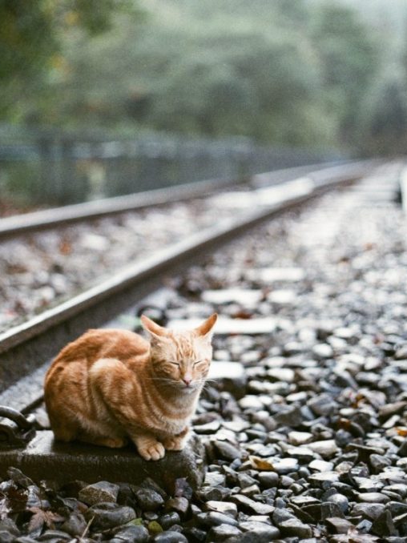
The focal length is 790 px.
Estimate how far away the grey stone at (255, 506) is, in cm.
252.3
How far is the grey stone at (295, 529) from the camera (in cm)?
236.5
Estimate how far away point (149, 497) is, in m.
2.521
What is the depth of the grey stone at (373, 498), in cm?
256.8
